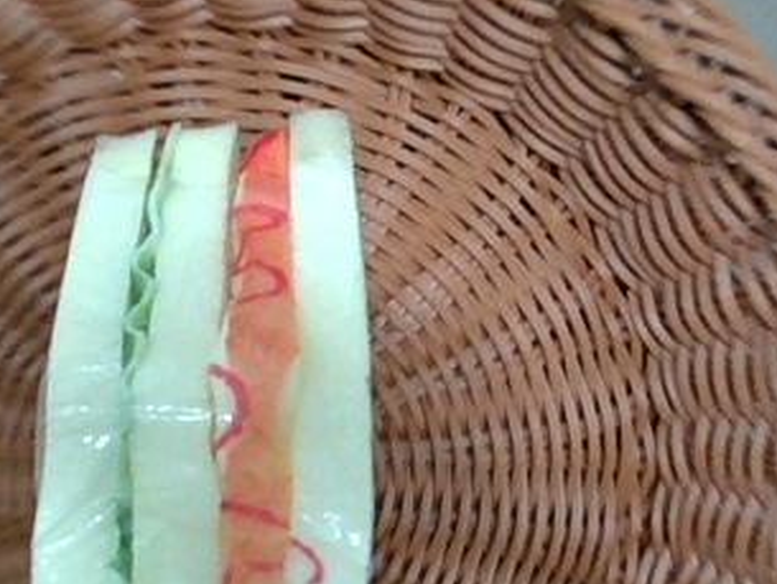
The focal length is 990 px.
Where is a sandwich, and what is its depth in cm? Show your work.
Pixel: (199, 513)
Edges: (31, 554), (370, 554)
Size in pixels = 370 − 31 = 339 px
True size ≈ 5.3 cm
Distance = focal length × true size ÷ size in pixels = 990 × 5.3 ÷ 339 = 15.5 cm
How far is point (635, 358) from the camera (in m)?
0.247
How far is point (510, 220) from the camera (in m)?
0.241
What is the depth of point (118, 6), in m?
0.227
